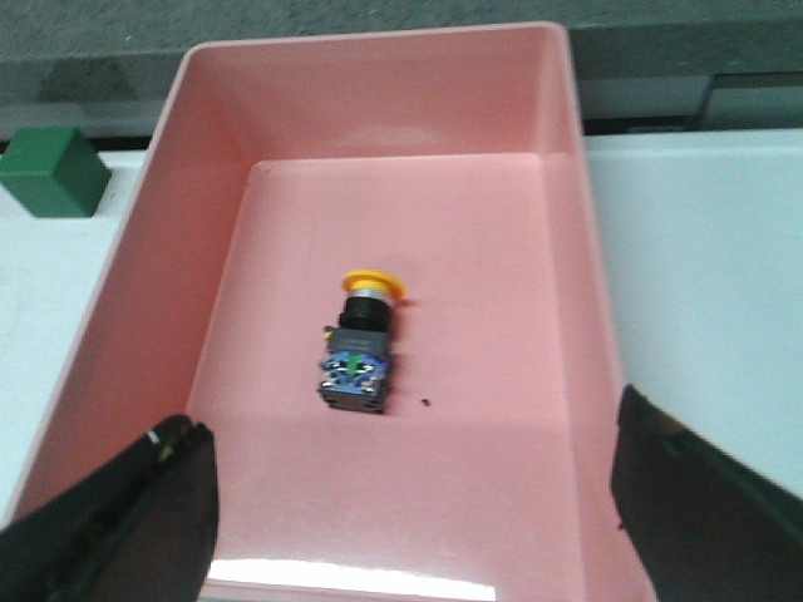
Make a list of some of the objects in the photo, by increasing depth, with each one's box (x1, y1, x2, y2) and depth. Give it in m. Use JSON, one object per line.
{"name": "green cube", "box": [0, 127, 110, 217], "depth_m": 0.430}
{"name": "pink plastic bin", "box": [18, 24, 652, 602], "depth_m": 0.454}

